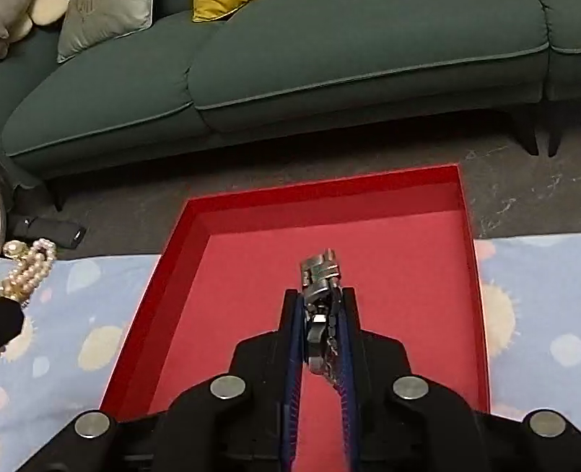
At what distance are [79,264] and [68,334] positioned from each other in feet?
0.310

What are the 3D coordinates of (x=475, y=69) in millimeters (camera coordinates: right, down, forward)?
(318, -282, 679)

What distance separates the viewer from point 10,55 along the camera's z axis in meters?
1.128

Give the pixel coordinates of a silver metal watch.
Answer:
(320, 277)

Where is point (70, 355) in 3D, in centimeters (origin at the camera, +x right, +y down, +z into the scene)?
(-20.9, 11.8, 37.7)

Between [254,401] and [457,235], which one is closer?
[254,401]

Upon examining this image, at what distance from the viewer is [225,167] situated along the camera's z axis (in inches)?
48.45

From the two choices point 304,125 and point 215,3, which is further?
point 215,3

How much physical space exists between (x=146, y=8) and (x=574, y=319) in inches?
49.25

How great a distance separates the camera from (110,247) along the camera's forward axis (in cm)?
114.7

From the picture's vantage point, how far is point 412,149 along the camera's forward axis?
1021 millimetres

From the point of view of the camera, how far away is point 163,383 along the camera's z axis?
323mm

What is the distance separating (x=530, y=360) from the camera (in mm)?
243

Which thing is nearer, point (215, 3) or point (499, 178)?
point (499, 178)

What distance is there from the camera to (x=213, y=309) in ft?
1.185

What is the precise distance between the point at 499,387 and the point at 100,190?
1389 mm

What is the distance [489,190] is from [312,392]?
0.721 m

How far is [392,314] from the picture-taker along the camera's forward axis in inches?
12.05
